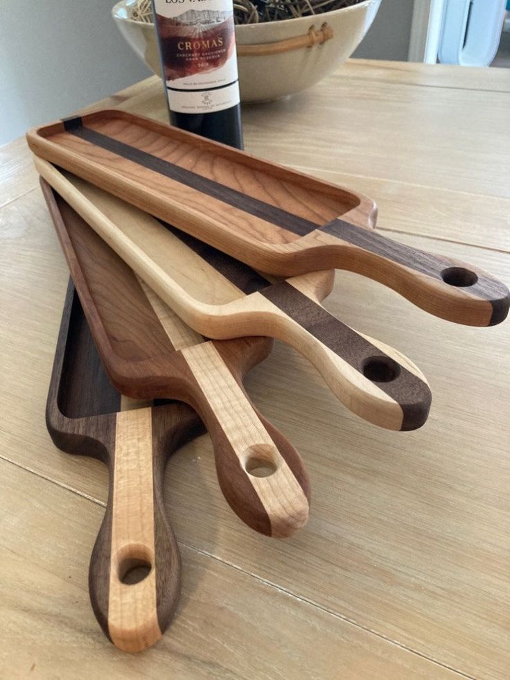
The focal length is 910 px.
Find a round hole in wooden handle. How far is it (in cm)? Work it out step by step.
Position in the image: (134, 563)
Edge pixels: (125, 584), (142, 545)
Size in the image = √((142 - 125)² + (584 - 545)²) = 43 px
Real size ≈ 2.4 cm
Distance = focal length · real size / size in the image = 910 · 2.4 / 43 = 50.8 cm
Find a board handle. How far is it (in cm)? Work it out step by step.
Position in the image: (136, 536)
Edge pixels: (130, 650), (145, 409)
Size in the image = √((145 - 130)² + (650 - 409)²) = 241 px
Real size ≈ 13.2 cm
Distance = focal length · real size / size in the image = 910 · 13.2 / 241 = 49.8 cm
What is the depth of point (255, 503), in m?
0.472
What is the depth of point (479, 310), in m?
0.546
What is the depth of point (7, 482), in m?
0.574
